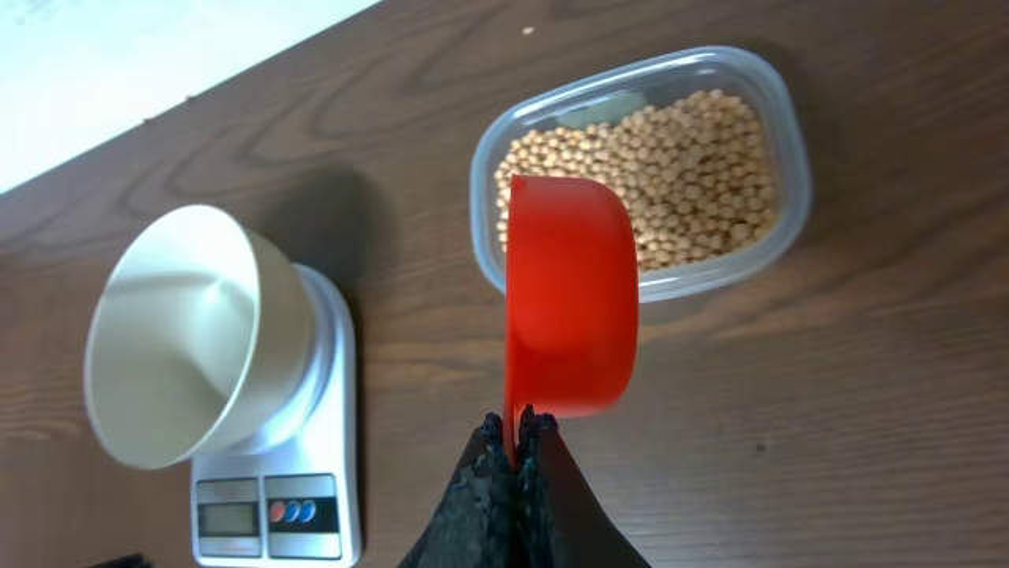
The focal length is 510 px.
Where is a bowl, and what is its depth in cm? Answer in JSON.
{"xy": [201, 322], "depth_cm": 39.5}
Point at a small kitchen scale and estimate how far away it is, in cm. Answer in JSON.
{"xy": [275, 486], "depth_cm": 36.0}
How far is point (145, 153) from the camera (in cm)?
57.6
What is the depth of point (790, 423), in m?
0.258
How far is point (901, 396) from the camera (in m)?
0.241
